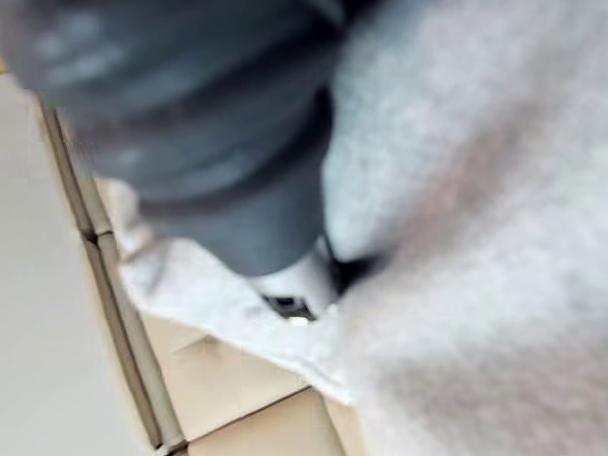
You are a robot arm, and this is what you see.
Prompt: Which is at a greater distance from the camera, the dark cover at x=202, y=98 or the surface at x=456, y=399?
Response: surface at x=456, y=399

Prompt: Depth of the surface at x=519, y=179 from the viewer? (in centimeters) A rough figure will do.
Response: 6

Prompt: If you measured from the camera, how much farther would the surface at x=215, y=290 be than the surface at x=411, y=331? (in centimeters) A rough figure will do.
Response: 3

